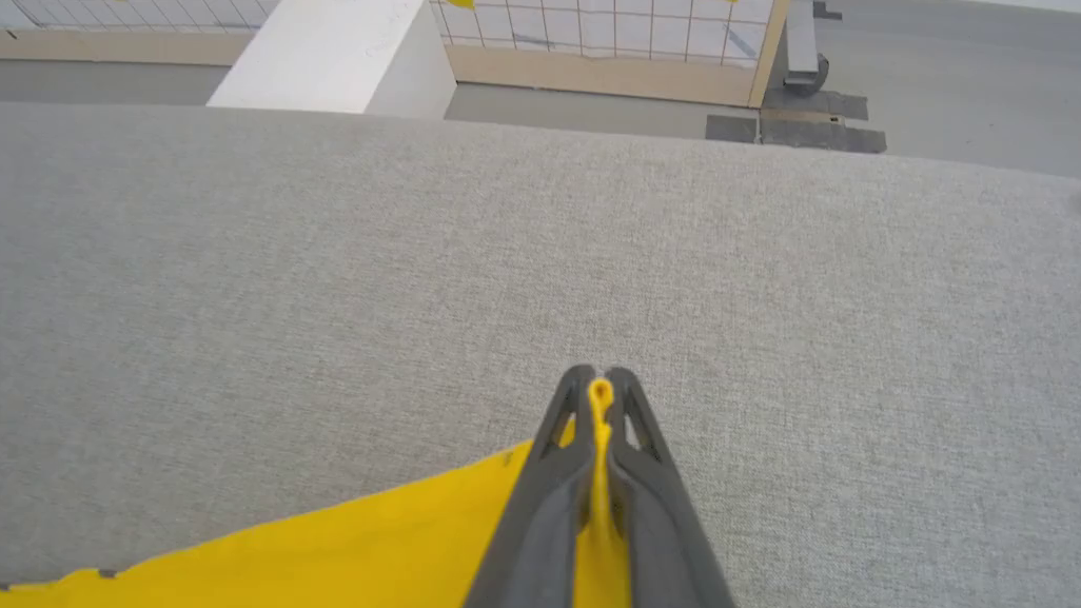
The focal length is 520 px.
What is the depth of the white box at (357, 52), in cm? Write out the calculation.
Real size: about 26.3 cm
Edge pixels: (247, 46), (447, 58)
Size in the image = sqrt((447 - 247)^2 + (58 - 46)^2) = 200 px
Depth = focal length * real size / size in the image = 520 * 26.3 / 200 = 68.4 cm
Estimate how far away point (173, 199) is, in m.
0.270
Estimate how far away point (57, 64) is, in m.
0.926
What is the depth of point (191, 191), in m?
0.272
